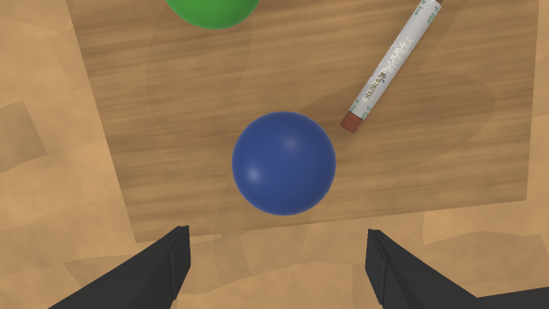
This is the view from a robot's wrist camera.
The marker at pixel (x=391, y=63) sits 0.242 m from the camera.
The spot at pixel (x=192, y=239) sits 0.306 m from the camera.
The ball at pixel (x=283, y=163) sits 0.207 m from the camera.
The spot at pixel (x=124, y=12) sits 0.253 m from the camera.
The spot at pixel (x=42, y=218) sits 0.306 m from the camera.
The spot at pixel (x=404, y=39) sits 0.238 m from the camera.
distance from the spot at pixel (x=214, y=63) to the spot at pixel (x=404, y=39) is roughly 0.136 m
